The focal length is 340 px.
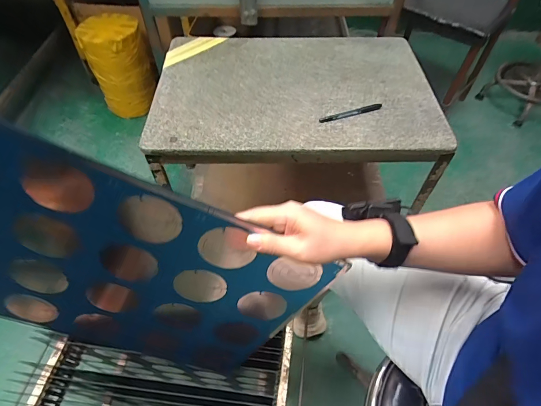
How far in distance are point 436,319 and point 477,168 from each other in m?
1.12

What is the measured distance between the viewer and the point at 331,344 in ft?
2.94

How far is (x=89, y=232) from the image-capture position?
35.1 cm

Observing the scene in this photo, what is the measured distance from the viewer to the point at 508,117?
142.1 centimetres

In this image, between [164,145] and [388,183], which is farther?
[388,183]

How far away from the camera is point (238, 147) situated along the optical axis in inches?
24.89

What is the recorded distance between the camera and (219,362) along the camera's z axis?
0.55 meters

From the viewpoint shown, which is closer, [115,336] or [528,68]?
[115,336]

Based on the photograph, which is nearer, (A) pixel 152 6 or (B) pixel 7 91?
(A) pixel 152 6

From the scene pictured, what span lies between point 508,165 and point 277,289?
1.31m

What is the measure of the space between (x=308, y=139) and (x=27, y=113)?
4.148 ft

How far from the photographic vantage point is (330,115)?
67.4 cm

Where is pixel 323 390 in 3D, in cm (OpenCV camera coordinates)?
(13.7, 48.1, 86.3)

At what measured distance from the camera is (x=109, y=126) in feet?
4.46

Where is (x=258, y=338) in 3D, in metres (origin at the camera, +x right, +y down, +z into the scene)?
(-0.018, 0.201, 0.497)

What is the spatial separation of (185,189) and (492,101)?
138.6cm

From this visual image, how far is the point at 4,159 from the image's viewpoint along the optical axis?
0.974 ft

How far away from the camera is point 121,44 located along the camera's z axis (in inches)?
48.16

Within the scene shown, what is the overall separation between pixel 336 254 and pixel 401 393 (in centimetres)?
32.9

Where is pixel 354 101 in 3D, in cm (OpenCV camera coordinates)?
(17.9, -21.4, 70.9)

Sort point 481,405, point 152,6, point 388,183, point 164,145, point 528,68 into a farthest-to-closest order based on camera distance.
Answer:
point 528,68
point 388,183
point 152,6
point 164,145
point 481,405

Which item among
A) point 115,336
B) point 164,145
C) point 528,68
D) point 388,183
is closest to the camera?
point 115,336

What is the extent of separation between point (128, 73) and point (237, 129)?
855 mm
